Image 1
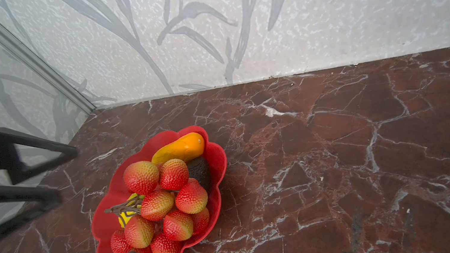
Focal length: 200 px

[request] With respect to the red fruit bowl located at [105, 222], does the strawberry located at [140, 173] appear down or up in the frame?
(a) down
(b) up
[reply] (b) up
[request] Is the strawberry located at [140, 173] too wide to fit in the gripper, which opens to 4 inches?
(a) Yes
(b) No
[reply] (b) No
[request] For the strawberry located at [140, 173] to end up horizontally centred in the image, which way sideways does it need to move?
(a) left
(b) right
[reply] (b) right
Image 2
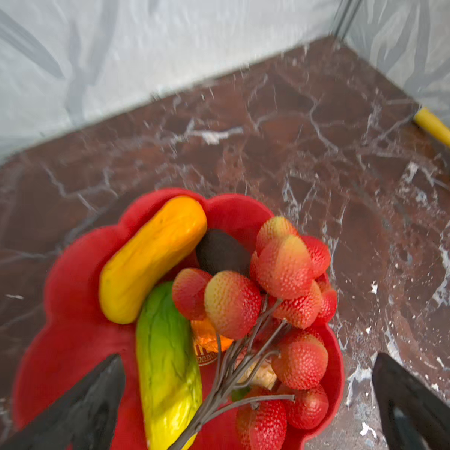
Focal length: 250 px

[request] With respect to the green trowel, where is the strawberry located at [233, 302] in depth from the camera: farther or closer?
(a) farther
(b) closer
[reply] (b) closer
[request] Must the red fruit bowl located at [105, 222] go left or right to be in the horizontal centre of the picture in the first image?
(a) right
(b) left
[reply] (a) right
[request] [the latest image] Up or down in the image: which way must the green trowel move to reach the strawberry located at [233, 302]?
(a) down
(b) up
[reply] (a) down
